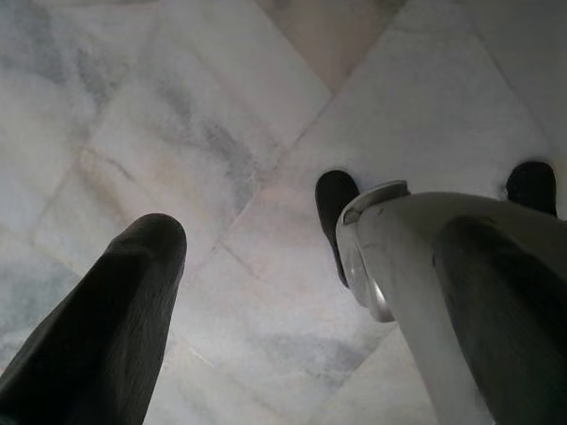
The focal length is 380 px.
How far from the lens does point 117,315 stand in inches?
2.45

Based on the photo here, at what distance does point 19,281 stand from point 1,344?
122 mm

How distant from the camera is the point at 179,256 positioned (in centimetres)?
9.6

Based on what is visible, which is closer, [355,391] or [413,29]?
[413,29]

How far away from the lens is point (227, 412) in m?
0.651

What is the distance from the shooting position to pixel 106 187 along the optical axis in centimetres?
61.0

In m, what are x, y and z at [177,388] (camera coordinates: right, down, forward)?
(-0.182, 0.303, 0.652)

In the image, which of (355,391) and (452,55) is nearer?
(452,55)

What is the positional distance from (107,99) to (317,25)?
336mm

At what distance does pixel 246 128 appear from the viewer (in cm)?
58.2

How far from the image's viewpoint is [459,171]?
0.571 m

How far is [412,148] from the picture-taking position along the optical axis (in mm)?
570

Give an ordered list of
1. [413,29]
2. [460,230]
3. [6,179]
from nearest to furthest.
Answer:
[460,230], [413,29], [6,179]

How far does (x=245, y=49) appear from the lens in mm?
565

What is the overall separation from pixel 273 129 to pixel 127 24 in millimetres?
268

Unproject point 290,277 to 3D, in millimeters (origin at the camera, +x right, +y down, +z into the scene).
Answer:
(11, 104, 612)

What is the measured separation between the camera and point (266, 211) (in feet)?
1.964

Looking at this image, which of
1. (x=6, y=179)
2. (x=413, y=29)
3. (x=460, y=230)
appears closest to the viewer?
(x=460, y=230)

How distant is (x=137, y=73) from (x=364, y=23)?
1.130ft

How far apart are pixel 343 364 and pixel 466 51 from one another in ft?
1.683

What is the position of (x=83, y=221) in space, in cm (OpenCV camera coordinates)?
(-32.6, 1.5, 62.1)

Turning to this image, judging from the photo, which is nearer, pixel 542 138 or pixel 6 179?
pixel 542 138

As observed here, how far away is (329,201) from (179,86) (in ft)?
0.937
